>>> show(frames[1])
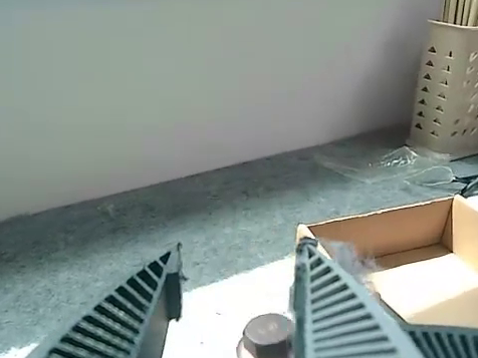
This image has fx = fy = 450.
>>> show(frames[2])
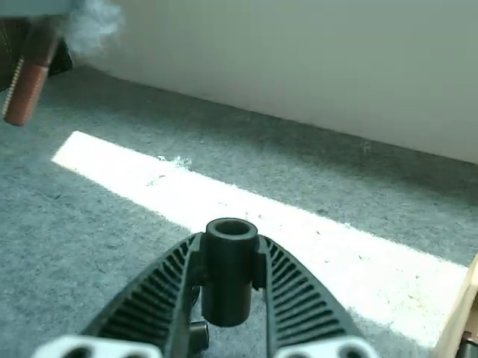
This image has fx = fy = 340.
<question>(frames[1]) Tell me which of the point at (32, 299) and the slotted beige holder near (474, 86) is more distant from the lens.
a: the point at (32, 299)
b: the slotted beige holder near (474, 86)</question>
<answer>b</answer>
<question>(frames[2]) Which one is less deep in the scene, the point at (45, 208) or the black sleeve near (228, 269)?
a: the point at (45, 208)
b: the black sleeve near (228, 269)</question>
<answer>b</answer>
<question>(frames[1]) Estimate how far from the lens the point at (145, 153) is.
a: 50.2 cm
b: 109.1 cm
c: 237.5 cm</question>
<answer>a</answer>
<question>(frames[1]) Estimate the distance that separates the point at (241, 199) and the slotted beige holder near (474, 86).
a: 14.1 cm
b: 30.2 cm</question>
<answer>b</answer>
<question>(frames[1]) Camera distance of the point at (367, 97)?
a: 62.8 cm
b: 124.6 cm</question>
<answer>a</answer>
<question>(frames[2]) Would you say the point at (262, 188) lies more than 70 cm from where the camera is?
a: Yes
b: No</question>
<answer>b</answer>
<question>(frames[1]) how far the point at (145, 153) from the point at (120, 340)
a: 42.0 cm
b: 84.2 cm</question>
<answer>a</answer>
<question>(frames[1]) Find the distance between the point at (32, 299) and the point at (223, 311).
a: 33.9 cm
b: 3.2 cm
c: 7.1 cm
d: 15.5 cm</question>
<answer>d</answer>
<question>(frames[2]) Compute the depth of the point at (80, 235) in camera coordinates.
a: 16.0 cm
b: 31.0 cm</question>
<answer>b</answer>
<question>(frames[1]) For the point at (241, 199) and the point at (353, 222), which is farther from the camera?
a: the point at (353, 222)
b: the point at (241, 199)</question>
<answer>b</answer>
